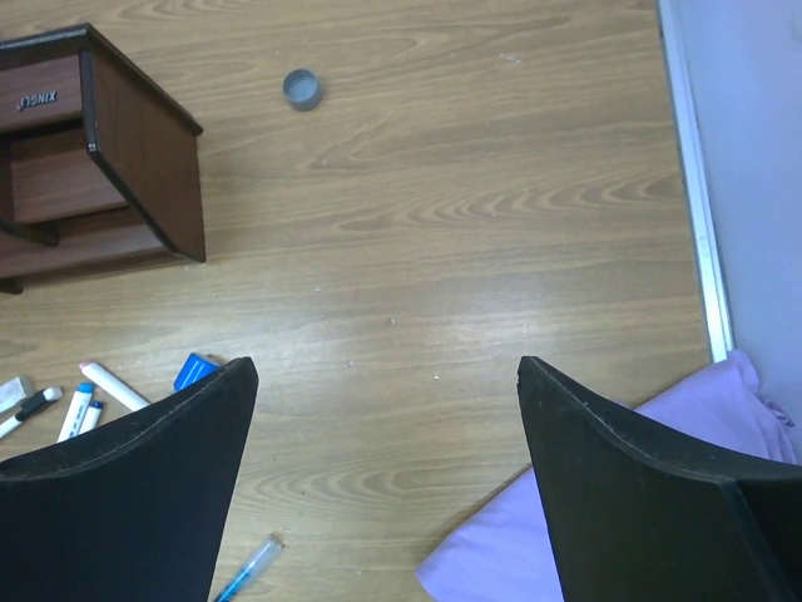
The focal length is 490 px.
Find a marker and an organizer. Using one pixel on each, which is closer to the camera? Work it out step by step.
Marker: at (93, 370), depth: about 41.8 cm
Organizer: at (118, 131), depth: about 33.3 cm
Depths: 33.3 < 41.8
Closer: organizer
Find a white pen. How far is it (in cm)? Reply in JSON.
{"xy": [82, 398], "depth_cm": 41.4}
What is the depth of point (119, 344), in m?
0.43
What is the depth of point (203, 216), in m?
0.44
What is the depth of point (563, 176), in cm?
40.9
